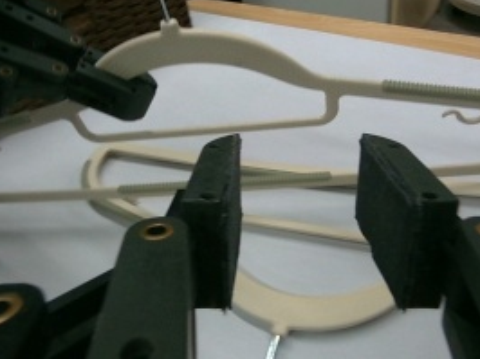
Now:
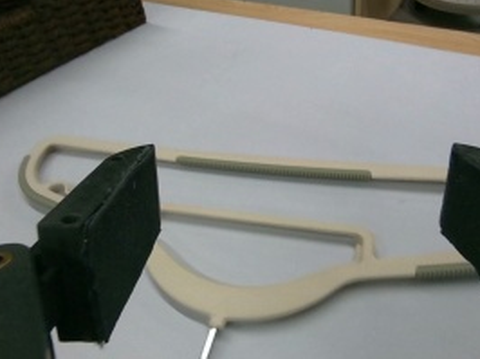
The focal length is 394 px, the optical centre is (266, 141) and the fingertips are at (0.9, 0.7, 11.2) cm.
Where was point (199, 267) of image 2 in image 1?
[259, 275]
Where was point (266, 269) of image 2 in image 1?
[325, 280]
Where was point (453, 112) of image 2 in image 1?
out of view
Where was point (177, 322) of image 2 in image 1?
[240, 327]
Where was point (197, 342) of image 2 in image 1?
[260, 348]
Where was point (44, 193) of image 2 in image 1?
[106, 198]
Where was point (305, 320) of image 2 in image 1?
[367, 331]
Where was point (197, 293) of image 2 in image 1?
[259, 300]
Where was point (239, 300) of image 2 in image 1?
[300, 309]
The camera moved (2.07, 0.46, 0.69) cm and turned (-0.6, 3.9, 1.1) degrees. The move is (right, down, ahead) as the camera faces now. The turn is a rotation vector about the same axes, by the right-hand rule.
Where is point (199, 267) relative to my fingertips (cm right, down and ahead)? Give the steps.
In image 1: (259, 275)
Lens distortion: small
Without the rotation = (259, 275) rotated by (0.6, -3.9, -1.1) degrees = (235, 271)
Shift in x = 235 − 199 = 36 px
Pixels from centre = 235 − 266 = -31 px
Depth = (focal length × move right − pixels from centre × move ahead) ÷ shift = (394 × 2.07 − (-31) × 0.69) ÷ 36 = (815.58 − (-21.39)) ÷ 36 = 836.97 ÷ 36 = 23.2 cm
Right of the camera = (x − centre x) × depth ÷ focal length = (199 − 266) × 23.2 ÷ 394 = -3.9 cm
Down from the camera = (y − centre y) × depth ÷ focal length = (267 − 141) × 23.2 ÷ 394 = 7.4 cm
Offset = (right, down, depth) − fingertips = (-3.9, 7.4, 23.2) − (0.9, 0.7, 11.2) = (-4.8, 6.7, 12.0) cm
If I closed now, would that point be between the fingertips? no
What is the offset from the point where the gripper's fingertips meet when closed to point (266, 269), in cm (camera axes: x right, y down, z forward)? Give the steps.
In image 1: (325, 280)
Lens distortion: small
Without the rotation = (325, 280) rotated by (0.6, -3.9, -1.1) degrees = (300, 273)
Shift in x = 300 − 266 = 34 px
Pixels from centre = 300 − 266 = 34 px
Depth = (focal length × move right − pixels from centre × move ahead) ÷ shift = (394 × 2.07 − 34 × 0.69) ÷ 34 = (815.58 − 23.46) ÷ 34 = 792.12 ÷ 34 = 23.3 cm
Right of the camera = (x − centre x) × depth ÷ focal length = (266 − 266) × 23.3 ÷ 394 = 0.0 cm
Down from the camera = (y − centre y) × depth ÷ focal length = (269 − 141) × 23.3 ÷ 394 = 7.6 cm
Offset = (right, down, depth) − fingertips = (0.0, 7.6, 23.3) − (0.9, 0.7, 11.2) = (-0.9, 6.9, 12.1) cm
If I closed now, would that point be between the fingertips? no
